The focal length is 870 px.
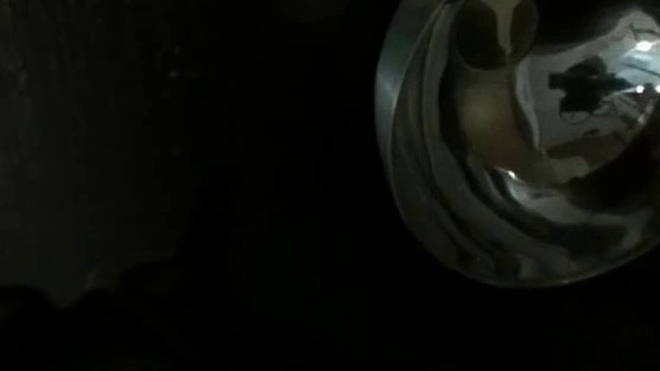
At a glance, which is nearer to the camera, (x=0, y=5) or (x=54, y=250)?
(x=0, y=5)

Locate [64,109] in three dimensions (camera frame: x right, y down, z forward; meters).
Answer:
(-0.079, -0.023, 0.257)

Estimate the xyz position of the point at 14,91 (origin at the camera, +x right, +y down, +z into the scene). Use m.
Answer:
(-0.091, -0.027, 0.249)

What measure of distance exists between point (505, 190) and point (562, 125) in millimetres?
28

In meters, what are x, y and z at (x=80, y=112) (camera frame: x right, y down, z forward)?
(-0.075, -0.022, 0.259)

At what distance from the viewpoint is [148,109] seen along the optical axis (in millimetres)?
265

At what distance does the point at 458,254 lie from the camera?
0.255 metres

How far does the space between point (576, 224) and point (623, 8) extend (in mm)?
68

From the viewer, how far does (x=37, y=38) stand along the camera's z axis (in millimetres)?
243

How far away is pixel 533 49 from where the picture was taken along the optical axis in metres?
0.271

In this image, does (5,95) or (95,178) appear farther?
(95,178)

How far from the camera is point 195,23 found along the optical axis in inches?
10.02

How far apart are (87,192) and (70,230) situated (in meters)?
0.015

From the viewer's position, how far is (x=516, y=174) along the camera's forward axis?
276mm

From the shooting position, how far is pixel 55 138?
0.856 feet

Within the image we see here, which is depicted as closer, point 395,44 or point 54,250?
point 395,44

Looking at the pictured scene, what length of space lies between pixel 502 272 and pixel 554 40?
73 millimetres

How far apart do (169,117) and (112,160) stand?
23 mm

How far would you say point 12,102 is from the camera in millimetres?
251

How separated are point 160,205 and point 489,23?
120mm

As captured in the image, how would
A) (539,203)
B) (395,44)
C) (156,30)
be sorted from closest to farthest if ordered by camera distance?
(395,44) < (156,30) < (539,203)

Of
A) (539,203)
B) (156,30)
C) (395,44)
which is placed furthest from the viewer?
(539,203)

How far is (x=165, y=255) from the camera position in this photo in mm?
296
